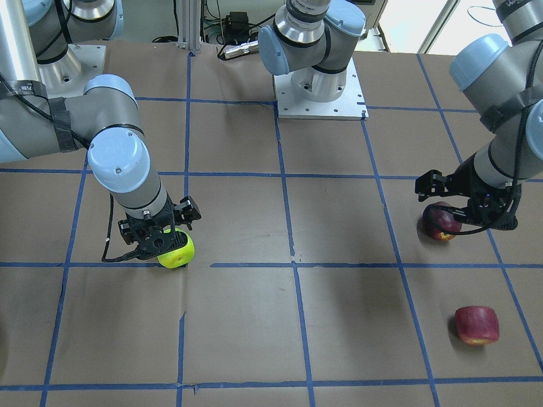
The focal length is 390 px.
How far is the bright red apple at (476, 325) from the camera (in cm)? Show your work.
Edges: (476, 306), (476, 344)
Real span ≈ 7.3 cm
Span in the image = 344 − 306 = 38 px
Distance from the camera = focal length × real span / span in the image = 390 × 7.3 / 38 = 74.9 cm
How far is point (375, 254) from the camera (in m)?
0.890
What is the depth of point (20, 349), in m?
0.749
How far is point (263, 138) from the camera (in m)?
1.041
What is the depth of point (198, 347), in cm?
76.8
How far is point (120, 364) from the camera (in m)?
0.746
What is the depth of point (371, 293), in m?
0.838
